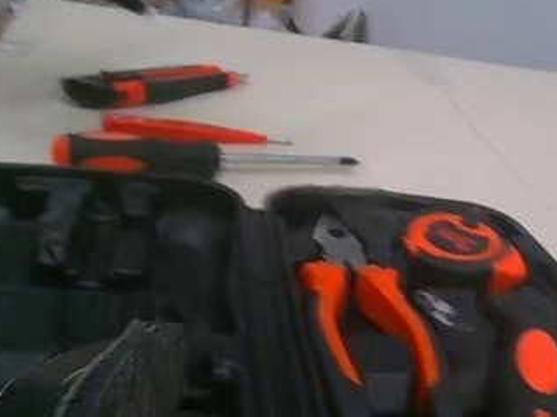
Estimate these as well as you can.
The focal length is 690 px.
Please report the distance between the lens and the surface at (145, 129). 458 mm
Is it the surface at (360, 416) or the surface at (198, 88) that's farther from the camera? the surface at (198, 88)
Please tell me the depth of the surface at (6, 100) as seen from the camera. 491 mm
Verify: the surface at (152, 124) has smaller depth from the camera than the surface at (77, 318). no
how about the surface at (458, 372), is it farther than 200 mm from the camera yes
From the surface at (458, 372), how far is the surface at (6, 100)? 367 mm
